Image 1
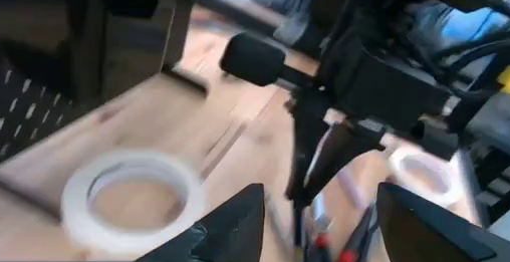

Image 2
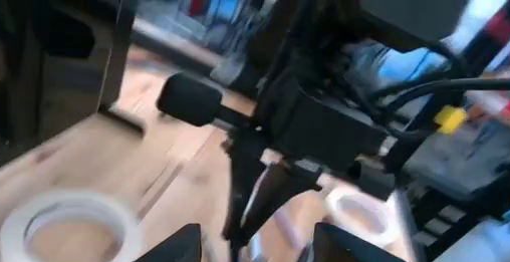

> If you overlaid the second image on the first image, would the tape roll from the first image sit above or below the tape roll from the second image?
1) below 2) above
2)
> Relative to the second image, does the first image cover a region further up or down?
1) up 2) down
2)
